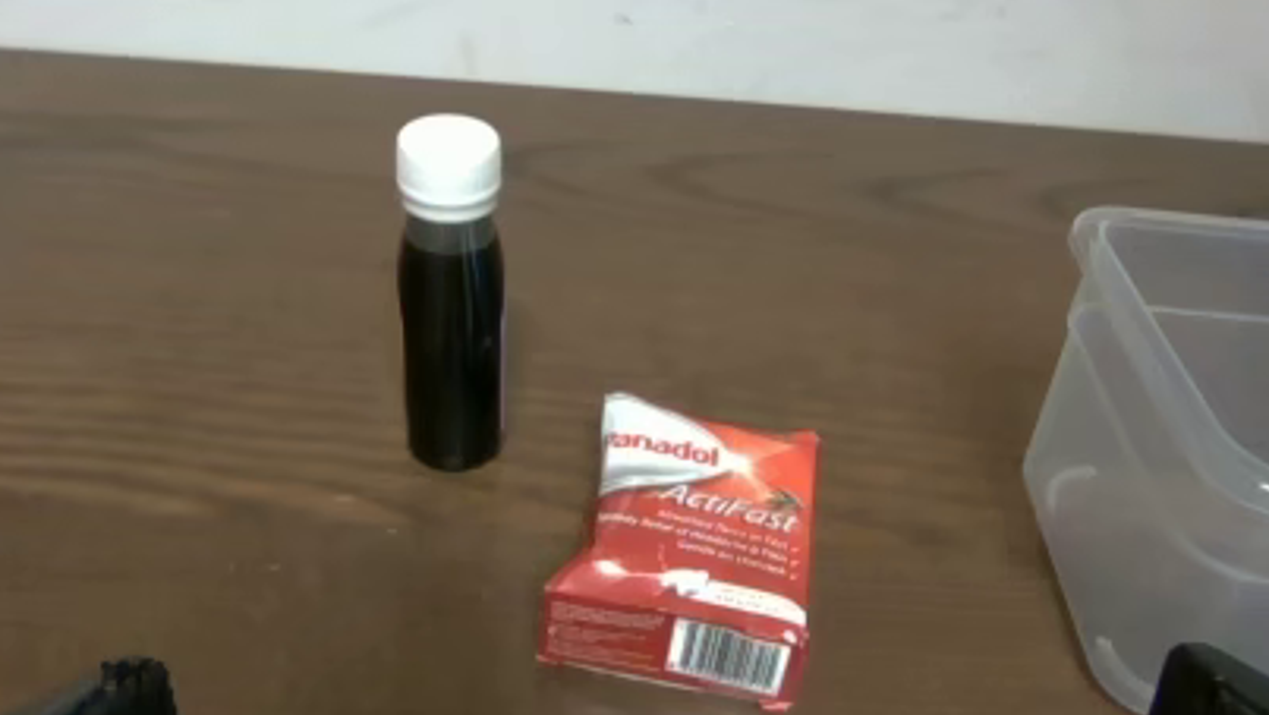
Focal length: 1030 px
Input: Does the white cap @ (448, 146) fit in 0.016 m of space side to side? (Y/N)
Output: N
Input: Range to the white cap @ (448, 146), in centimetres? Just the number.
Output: 28.9
